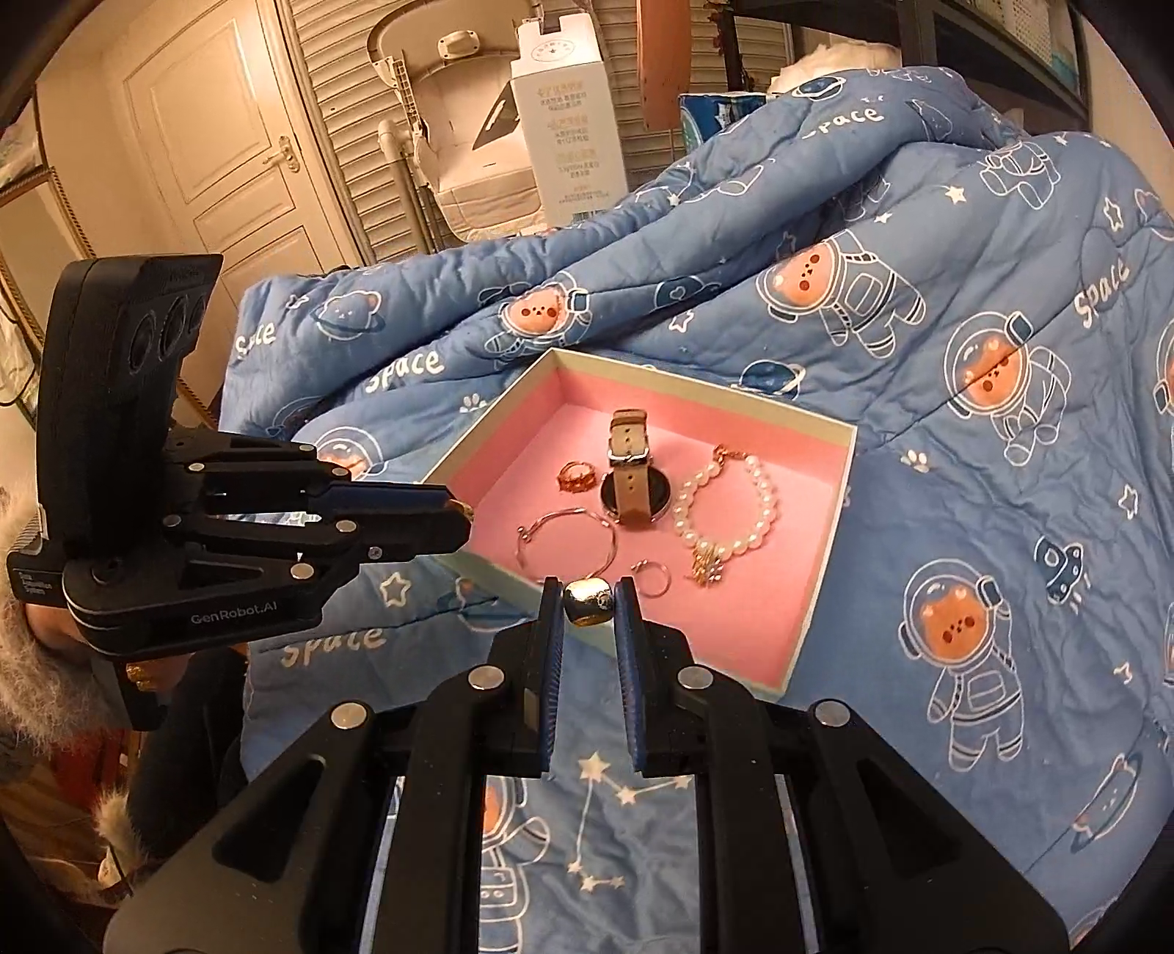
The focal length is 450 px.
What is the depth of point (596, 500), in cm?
26.9
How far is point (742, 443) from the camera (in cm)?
26.6
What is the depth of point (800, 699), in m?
0.172
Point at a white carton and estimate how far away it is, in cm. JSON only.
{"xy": [568, 110], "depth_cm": 41.4}
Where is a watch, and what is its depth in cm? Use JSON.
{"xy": [632, 478], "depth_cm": 22.0}
